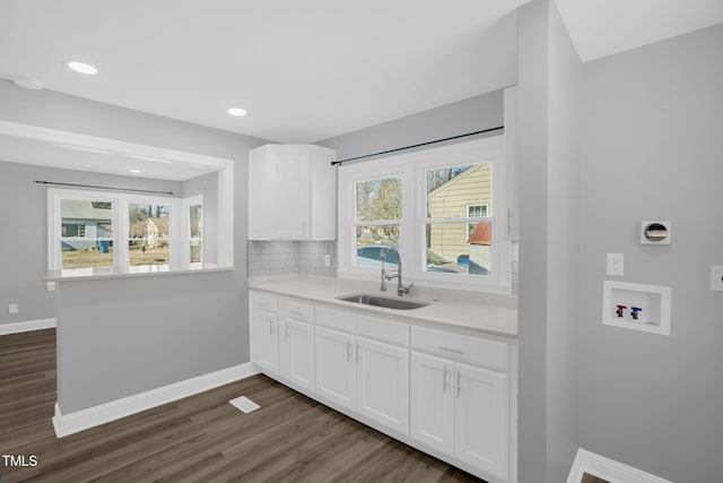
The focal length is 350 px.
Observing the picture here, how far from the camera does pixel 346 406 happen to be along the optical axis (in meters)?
2.73

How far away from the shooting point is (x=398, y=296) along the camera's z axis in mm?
3074

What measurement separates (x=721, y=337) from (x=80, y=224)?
7.45 meters

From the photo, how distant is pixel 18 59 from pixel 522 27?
2.83 m

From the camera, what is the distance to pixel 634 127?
2.02m

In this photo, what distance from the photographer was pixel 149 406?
3.00 metres

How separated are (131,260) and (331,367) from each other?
5.20m

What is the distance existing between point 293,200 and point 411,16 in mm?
2172

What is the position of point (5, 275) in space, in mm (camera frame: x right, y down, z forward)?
(-4964, 472, 4898)

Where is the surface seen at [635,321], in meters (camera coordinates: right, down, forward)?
(1.58, 0.46, 2.03)

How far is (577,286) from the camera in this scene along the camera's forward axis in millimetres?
2195

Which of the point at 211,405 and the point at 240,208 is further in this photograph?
the point at 240,208

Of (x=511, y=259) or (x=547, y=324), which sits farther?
(x=511, y=259)

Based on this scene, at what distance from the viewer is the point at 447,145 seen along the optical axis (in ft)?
9.37

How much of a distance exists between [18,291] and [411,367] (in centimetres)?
587

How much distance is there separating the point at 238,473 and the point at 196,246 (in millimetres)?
4845

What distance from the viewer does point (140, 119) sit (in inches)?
117

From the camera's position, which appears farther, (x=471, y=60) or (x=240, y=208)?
(x=240, y=208)

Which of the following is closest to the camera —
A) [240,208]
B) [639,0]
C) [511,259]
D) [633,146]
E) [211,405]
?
[639,0]

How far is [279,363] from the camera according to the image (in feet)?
11.0

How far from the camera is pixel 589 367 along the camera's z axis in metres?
2.17

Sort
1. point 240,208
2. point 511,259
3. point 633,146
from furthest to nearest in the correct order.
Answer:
point 240,208 > point 511,259 > point 633,146

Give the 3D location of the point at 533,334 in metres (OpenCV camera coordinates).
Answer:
(0.80, 0.43, 1.63)
